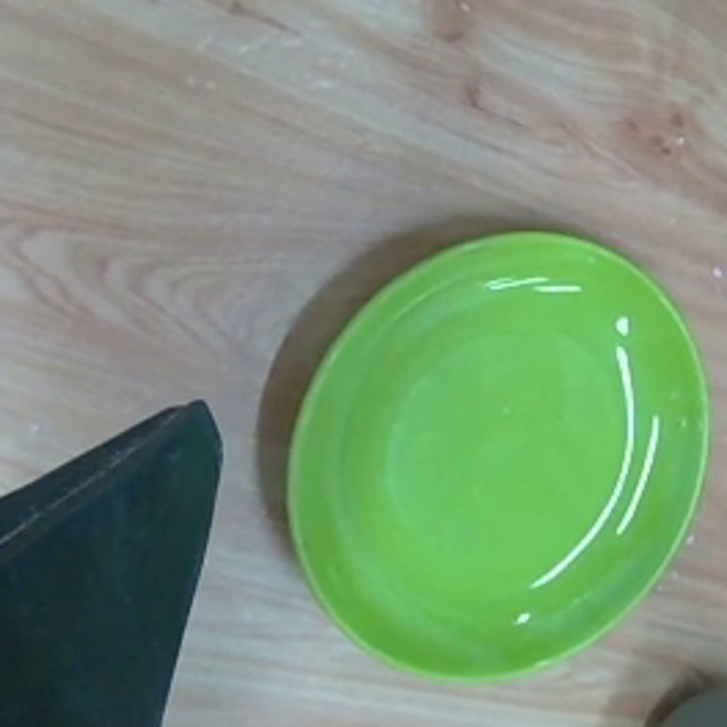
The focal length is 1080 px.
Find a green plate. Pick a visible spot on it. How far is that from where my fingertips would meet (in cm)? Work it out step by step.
Where the fingertips would meet: pixel (501, 441), depth ≈ 14.9 cm
Green plate: pixel (505, 422), depth ≈ 35.8 cm
Ahead = object depth - fingertip depth = 35.8 - 14.9 = 20.9 cm
Right of the fingertips ≈ 0.0 cm
Down from the fingertips ≈ 2.0 cm
Straight-line distance = √(ahead² + right² + down²) = √(20.9² + 0.0² + 2.0²) = 21.0 cm
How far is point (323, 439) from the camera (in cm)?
32.1
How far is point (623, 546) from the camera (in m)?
0.383
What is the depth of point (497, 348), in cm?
35.0
